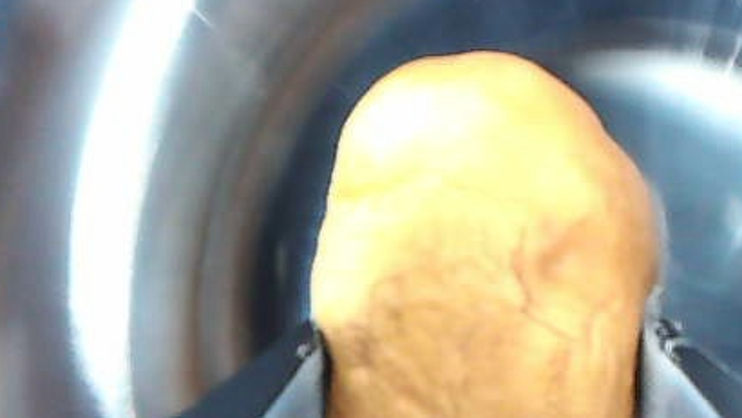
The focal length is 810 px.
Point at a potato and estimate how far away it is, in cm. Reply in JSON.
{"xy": [484, 265], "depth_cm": 11.1}
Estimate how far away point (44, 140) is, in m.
0.160
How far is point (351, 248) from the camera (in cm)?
11.6
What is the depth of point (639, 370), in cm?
12.7
